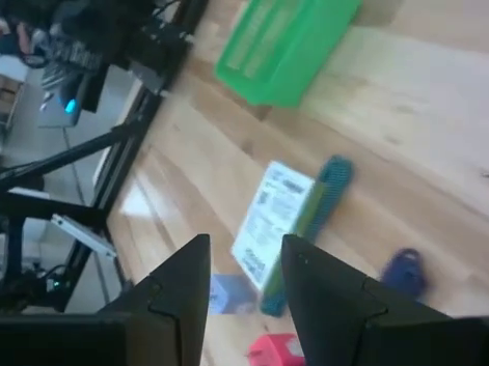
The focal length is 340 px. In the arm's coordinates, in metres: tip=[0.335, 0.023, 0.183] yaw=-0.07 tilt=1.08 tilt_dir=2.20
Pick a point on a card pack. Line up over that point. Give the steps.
Card pack: at (271, 224)
Going straight down, the gripper lands at: (456, 287)
Offset right in the picture ≈ -0.134 m
Offset up in the picture ≈ 0.069 m
Picture right, in the arm's axes = (cos(yaw), sin(yaw)) = (cos(-0.07), sin(-0.07)) = (0.998, -0.070)
Picture up, in the arm's axes = (-sin(yaw), cos(yaw)) = (0.070, 0.998)
Move = offset right × picture right + offset up × picture up = -0.134 × (0.998, -0.070) + 0.069 × (0.070, 0.998) = (-0.129, 0.078) m
Target = tip + move = (0.335, 0.023) + (-0.129, 0.078) = (0.206, 0.101) m
Distance to move = √((-0.129)² + 0.078²) = 0.151 m
Lined up to begin with (within 0.02 m)? 0.151 ≥ 0.02, so no
